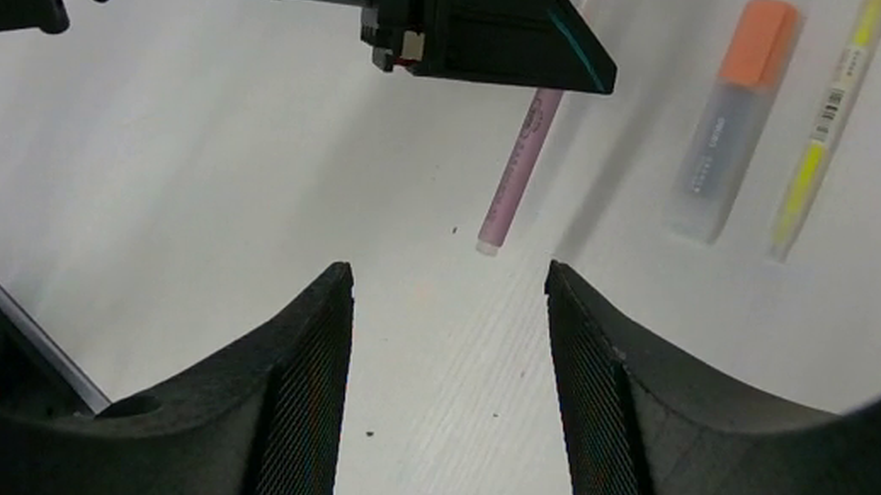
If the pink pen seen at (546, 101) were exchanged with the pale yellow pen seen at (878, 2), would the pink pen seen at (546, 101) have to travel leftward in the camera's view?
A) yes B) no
B
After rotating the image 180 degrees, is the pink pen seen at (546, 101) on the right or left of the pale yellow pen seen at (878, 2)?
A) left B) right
B
